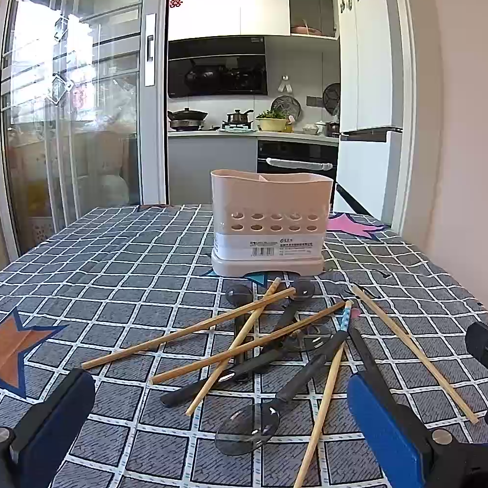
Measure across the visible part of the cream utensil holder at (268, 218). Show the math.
Real span ≈ 14.8 cm
Edges: (214, 223), (327, 223)
Span in pixels = 327 − 214 = 113 px
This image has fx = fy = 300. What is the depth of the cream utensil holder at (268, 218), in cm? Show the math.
Depth = focal length × real span ÷ span in pixels = 300 × 14.8 ÷ 113 = 39.3 cm
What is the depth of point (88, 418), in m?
0.190
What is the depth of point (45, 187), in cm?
86.8
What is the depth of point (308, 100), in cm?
212.4
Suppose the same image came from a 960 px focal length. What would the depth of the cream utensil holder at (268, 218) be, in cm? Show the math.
Depth = focal length × real span ÷ span in pixels = 960 × 14.8 ÷ 113 = 125.7 cm
